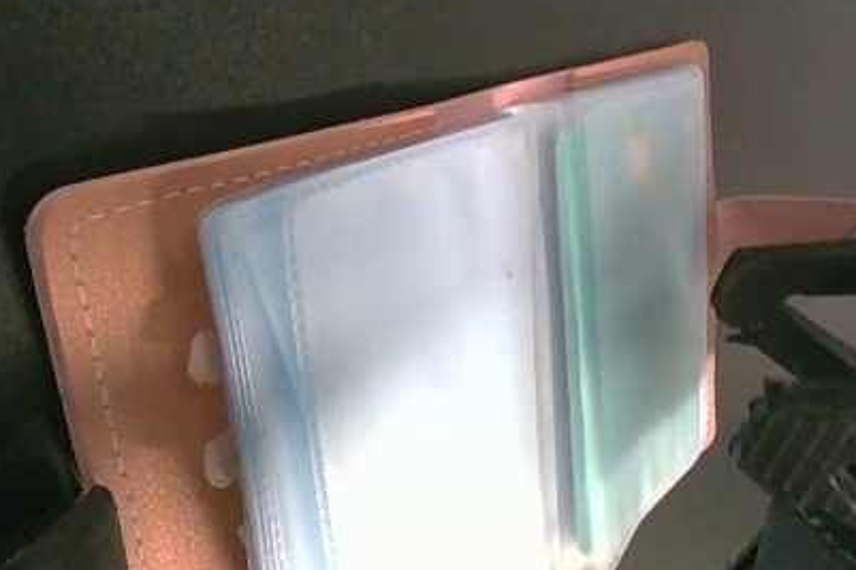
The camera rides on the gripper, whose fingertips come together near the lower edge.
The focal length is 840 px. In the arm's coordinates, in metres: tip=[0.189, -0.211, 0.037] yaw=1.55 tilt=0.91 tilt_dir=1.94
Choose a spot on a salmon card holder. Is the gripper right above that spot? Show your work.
Salmon card holder: pixel (430, 321)
Going straight down, the gripper lands at: (321, 498)
Gap right in the picture ≈ 0.020 m
Gap up in the picture ≈ 0.020 m
Picture right, in the arm's axes = (cos(yaw), sin(yaw)) = (cos(1.55), sin(1.55)) = (0.021, 1.000)
Picture up, in the arm's axes = (-sin(yaw), cos(yaw)) = (-1.000, 0.021)
Move = gap right × picture right + gap up × picture up = 0.020 × (0.021, 1.000) + 0.020 × (-1.000, 0.021) = (-0.020, 0.020) m
Target = tip + move = (0.189, -0.211) + (-0.020, 0.020) = (0.169, -0.191) m
Length of the move = √((-0.020)² + 0.020²) = 0.028 m
Lined up (within 0.02 m)? 0.028 ≥ 0.02, so no
